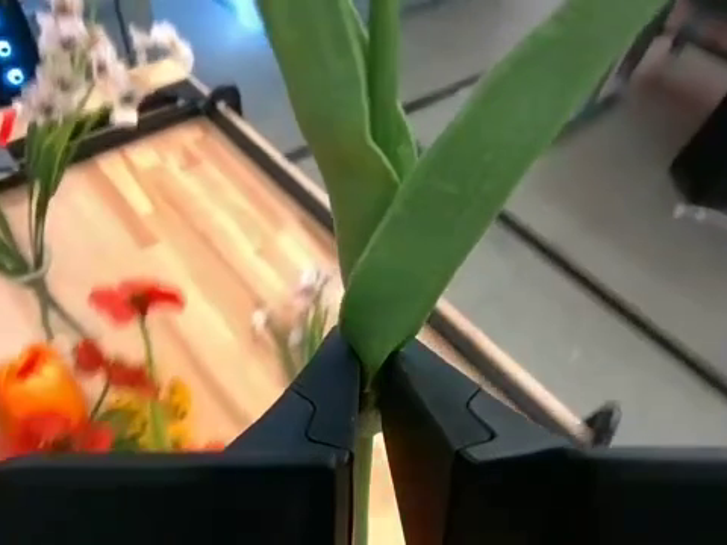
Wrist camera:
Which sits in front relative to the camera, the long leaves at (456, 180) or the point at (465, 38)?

The long leaves at (456, 180).

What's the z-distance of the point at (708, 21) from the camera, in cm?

Approx. 239.7cm.

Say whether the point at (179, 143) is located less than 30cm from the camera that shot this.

No.

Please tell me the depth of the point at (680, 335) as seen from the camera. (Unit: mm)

Approx. 1717mm.

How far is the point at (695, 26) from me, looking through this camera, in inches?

Approx. 95.9in.

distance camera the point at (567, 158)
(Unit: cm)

Approx. 221.9cm.

